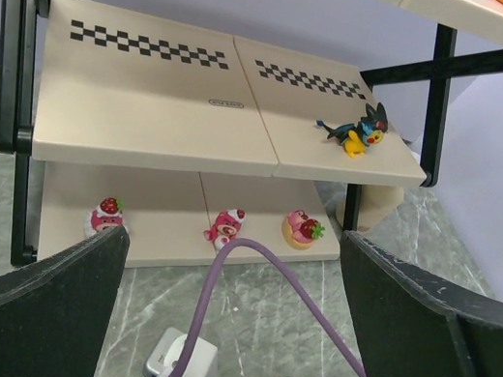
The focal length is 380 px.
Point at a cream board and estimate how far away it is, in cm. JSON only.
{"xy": [116, 106], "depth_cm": 36.3}
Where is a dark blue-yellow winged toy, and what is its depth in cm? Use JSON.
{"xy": [363, 134], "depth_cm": 43.1}
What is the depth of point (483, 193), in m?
0.864
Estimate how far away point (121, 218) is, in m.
0.469
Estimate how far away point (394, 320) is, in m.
0.093
